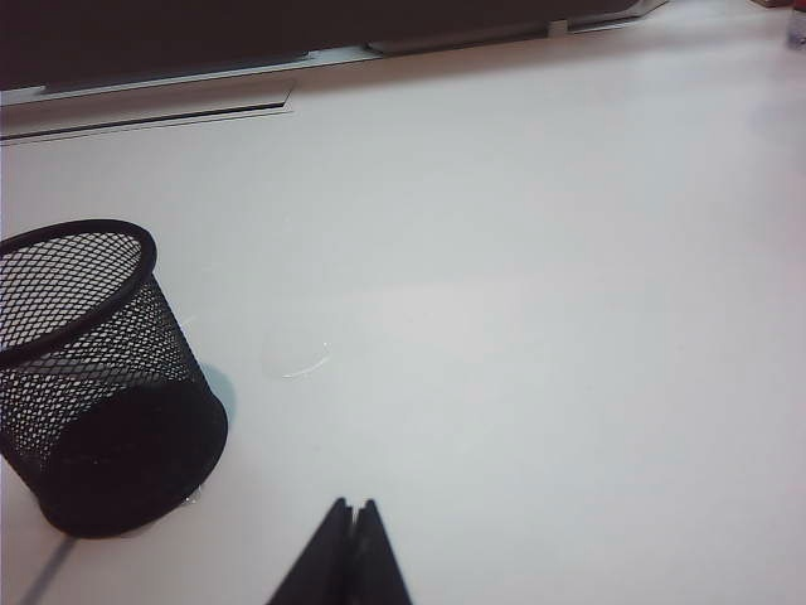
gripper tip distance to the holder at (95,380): 15.3 centimeters
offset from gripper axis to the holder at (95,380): 10.7 centimeters left, 5.1 centimeters down
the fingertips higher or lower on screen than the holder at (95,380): lower
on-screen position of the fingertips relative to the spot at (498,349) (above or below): below
